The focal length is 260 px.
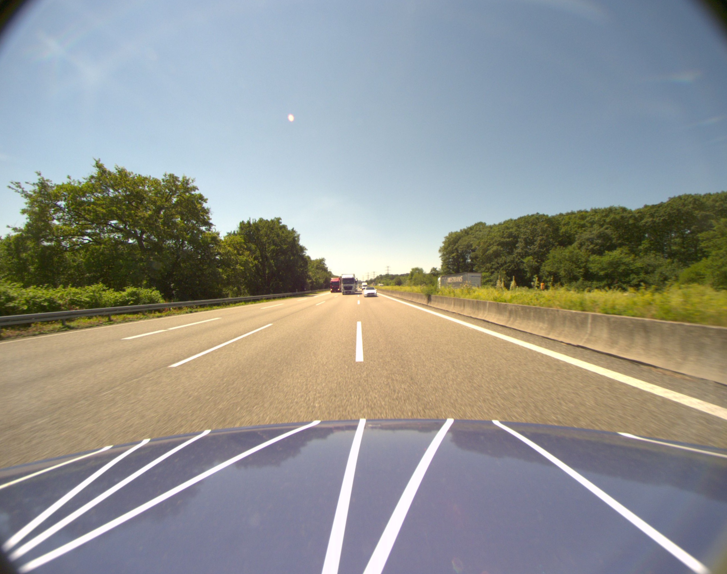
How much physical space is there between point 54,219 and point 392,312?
3242 centimetres

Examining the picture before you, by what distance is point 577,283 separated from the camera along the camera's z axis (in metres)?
60.2

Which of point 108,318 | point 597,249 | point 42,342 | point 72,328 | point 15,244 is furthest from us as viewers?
point 597,249

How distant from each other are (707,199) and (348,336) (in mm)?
118979

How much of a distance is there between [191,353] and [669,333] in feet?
32.7

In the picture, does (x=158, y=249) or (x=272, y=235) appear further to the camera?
(x=272, y=235)

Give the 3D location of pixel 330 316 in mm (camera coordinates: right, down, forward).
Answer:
(-1881, 1656, 14619)

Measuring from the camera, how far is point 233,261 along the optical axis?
102ft

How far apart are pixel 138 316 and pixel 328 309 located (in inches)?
478

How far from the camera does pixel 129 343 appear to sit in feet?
27.5

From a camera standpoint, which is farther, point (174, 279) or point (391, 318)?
point (174, 279)

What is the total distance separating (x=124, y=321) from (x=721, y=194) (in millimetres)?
125894

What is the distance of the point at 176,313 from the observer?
17550mm

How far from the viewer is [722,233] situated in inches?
1197

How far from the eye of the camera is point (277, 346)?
7384mm

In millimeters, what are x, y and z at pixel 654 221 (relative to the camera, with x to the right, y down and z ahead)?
(75789, -16950, 67887)

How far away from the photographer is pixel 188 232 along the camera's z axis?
32698 millimetres

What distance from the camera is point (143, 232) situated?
87.7ft

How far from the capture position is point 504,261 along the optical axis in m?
77.3

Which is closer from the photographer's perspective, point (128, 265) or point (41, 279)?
point (128, 265)

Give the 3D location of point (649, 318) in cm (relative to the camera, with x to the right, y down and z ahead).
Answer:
(524, 58, 475)

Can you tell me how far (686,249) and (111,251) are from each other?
124955 millimetres

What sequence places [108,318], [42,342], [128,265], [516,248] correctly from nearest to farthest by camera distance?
[42,342], [108,318], [128,265], [516,248]
